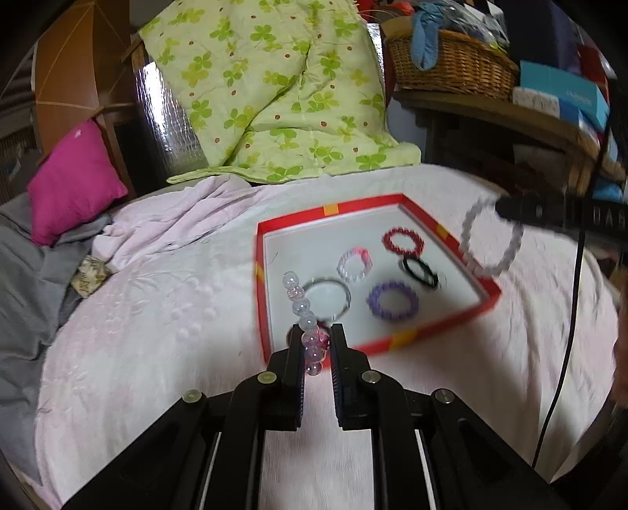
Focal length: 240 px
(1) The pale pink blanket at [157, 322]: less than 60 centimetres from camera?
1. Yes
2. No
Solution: 1
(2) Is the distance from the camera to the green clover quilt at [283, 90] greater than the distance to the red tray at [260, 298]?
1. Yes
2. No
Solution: 1
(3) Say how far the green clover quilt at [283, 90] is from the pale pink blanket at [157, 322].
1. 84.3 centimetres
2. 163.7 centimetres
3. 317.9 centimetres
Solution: 1
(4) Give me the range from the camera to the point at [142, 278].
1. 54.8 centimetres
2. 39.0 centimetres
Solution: 2
